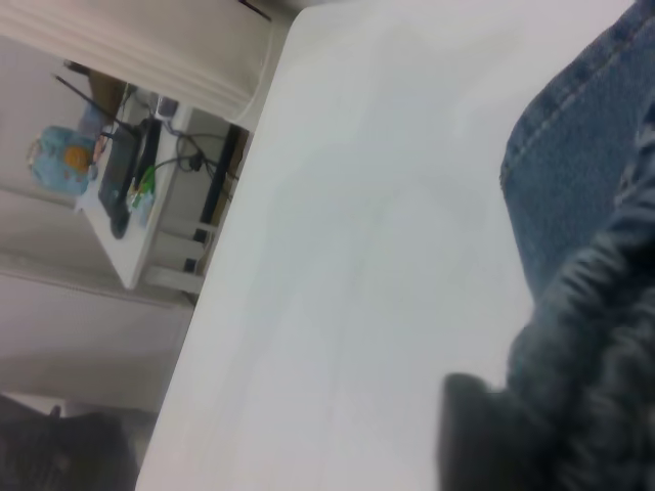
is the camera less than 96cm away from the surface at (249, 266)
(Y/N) Y.
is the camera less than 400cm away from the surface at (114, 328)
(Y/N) Y.
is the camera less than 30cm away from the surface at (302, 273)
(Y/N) N.
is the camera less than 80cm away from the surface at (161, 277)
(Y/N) N.
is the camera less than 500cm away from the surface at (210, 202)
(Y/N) Y.
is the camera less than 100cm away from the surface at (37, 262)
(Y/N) N.
